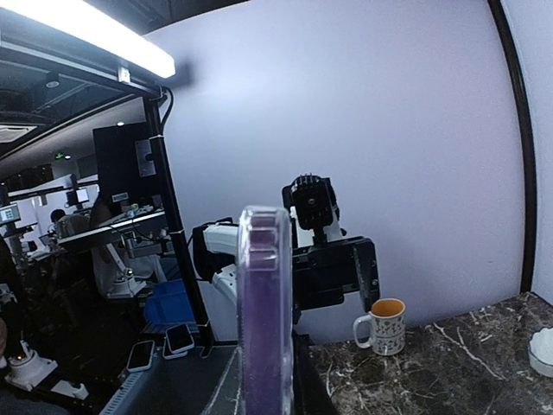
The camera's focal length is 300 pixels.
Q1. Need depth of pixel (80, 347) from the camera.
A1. 216.5 centimeters.

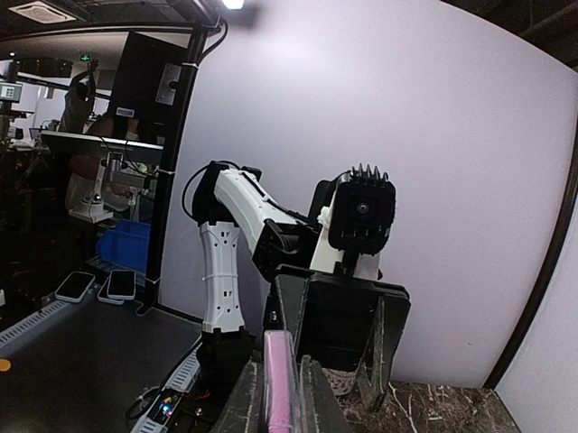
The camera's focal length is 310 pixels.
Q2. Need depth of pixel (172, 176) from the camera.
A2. 68.9 centimeters.

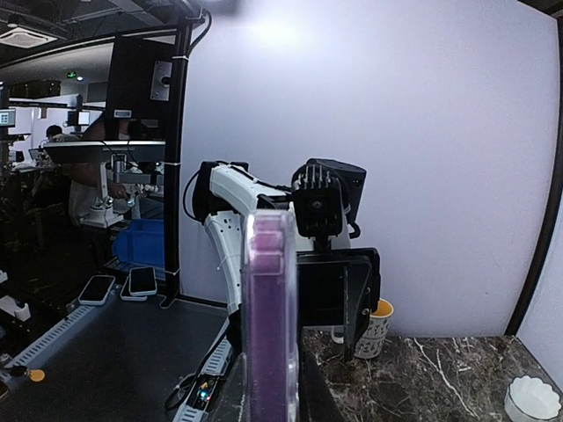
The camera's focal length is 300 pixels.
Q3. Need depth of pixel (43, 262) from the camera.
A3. 225.6 centimeters.

